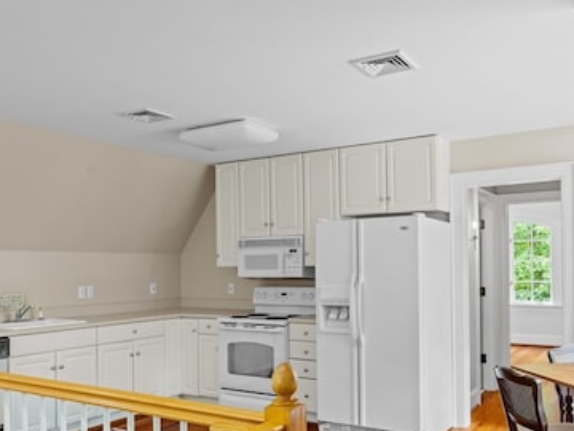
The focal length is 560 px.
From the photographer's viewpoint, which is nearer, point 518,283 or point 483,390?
point 483,390

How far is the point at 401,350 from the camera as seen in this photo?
13.0 ft

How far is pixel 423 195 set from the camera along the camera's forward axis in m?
4.33

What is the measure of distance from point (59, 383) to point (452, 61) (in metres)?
2.31

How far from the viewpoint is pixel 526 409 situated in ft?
8.95

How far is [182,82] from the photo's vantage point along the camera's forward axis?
3.22 meters

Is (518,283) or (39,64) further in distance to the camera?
(518,283)

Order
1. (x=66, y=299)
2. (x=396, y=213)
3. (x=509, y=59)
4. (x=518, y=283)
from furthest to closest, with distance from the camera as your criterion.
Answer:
(x=518, y=283), (x=66, y=299), (x=396, y=213), (x=509, y=59)

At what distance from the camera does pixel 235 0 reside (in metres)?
2.25

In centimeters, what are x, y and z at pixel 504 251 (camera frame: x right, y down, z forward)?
(248, 41, 618)

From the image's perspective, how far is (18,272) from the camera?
4999 mm

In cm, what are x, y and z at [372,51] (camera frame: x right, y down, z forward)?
(42, -78, 272)

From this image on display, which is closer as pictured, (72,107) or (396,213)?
(72,107)

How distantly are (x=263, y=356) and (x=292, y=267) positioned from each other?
0.82 metres

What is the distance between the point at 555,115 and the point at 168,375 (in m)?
4.03

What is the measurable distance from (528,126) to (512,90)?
0.92 metres

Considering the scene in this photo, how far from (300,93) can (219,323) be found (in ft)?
8.27

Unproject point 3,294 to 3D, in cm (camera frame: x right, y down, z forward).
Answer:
(-238, 68, 486)

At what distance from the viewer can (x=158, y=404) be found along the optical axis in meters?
1.81

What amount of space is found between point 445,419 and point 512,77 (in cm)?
269

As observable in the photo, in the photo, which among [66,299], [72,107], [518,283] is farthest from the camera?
[518,283]

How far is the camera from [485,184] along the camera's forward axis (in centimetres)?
437

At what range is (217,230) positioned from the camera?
560 centimetres
